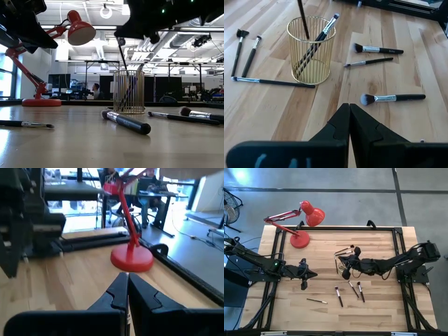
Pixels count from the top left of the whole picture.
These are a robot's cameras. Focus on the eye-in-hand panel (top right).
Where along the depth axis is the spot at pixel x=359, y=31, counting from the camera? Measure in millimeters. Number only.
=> 442
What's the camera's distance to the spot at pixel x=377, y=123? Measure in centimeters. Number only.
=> 7.4
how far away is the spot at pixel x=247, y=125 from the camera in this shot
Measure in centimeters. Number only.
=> 23.0
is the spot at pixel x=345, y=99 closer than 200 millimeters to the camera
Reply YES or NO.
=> NO
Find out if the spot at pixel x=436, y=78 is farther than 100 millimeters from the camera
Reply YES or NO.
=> YES
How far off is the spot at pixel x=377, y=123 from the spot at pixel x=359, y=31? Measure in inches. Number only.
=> 16.1
